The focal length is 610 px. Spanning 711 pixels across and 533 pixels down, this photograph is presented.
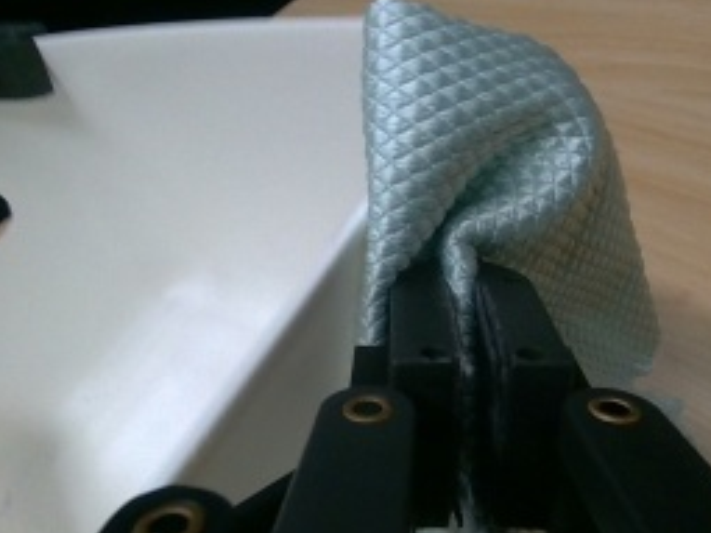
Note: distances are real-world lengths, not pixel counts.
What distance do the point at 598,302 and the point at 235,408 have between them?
90 millimetres

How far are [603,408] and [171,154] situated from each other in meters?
0.245

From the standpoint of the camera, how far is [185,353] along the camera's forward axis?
0.310m

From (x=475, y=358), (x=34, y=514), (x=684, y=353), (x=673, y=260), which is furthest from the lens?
(x=34, y=514)

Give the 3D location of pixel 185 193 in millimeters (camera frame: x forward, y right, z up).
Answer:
(295, -80, 34)

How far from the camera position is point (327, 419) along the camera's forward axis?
0.227 feet

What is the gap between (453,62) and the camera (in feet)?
0.334

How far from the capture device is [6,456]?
296mm

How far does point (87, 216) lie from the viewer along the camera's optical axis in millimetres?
311

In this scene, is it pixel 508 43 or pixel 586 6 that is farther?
pixel 586 6

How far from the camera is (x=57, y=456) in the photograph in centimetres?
29.9

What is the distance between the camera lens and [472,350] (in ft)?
0.297

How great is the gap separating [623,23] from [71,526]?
393mm

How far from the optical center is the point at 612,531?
55mm

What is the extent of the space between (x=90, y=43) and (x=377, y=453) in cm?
23.5

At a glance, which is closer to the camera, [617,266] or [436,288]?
[436,288]

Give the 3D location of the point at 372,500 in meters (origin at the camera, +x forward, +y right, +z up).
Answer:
(0.056, 0.002, -0.022)
